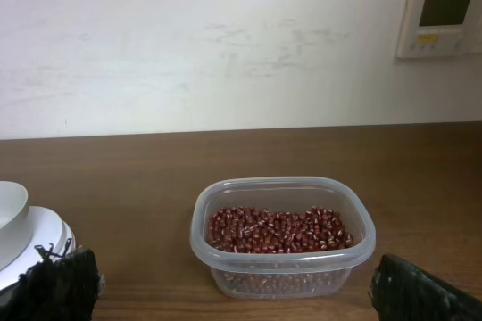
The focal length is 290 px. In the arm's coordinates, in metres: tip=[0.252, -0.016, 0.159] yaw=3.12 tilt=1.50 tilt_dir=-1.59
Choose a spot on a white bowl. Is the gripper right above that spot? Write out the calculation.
White bowl: at (3, 234)
Spot straight below the gripper: below the image
Error right in the image ≈ -0.212 m
Error up in the image ≈ 0.120 m
Image right, in the arm's axes = (cos(yaw), sin(yaw)) = (cos(3.12), sin(3.12)) = (-1.000, 0.022)
Image up, in the arm's axes = (-sin(yaw), cos(yaw)) = (-0.022, -1.000)
Move = error right × image right + error up × image up = -0.212 × (-1.000, 0.022) + 0.120 × (-0.022, -1.000) = (0.209, -0.125) m
Goal = tip + move = (0.252, -0.016) + (0.209, -0.125) = (0.461, -0.141) m
Distance to move = √(0.209² + (-0.125)²) = 0.244 m
Lined up (within 0.02 m)? 0.244 ≥ 0.02, so no
